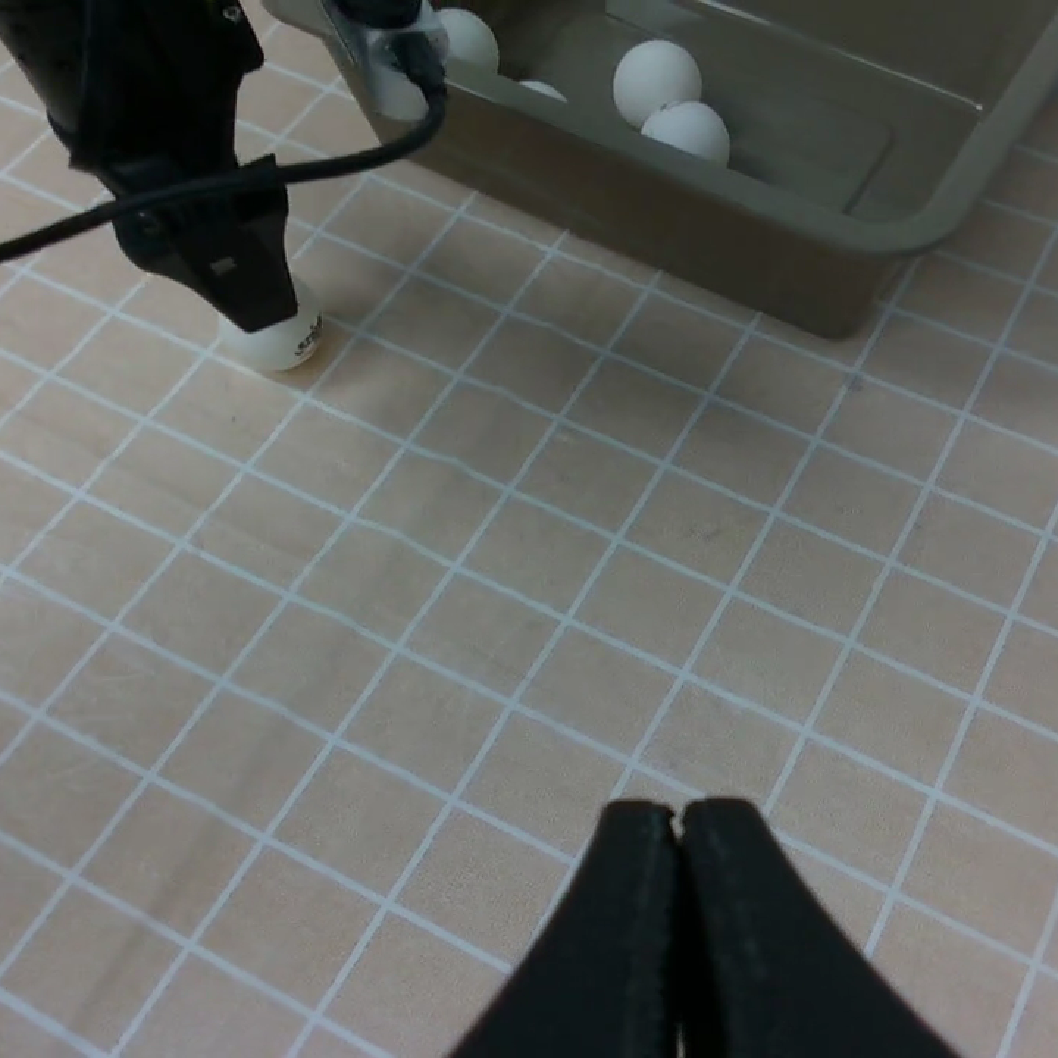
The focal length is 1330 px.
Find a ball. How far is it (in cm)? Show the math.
Pixel: (654, 78)
Endpoints: (614, 98), (692, 59)
Apparent size = sqrt((692 - 614)^2 + (98 - 59)^2) = 87 px
True size: about 3.9 cm
Distance from the camera = focal length * true size / apparent size = 1330 * 3.9 / 87 = 59.6 cm
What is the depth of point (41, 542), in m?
0.503
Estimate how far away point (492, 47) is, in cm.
60.3
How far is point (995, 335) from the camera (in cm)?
56.4
